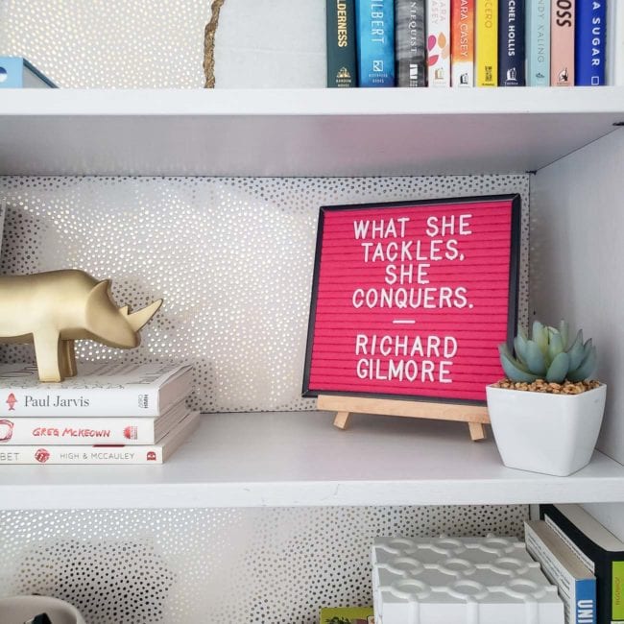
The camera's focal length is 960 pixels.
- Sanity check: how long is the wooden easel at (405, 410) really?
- 21.4 centimetres
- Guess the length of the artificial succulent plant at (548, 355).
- 10.7 centimetres
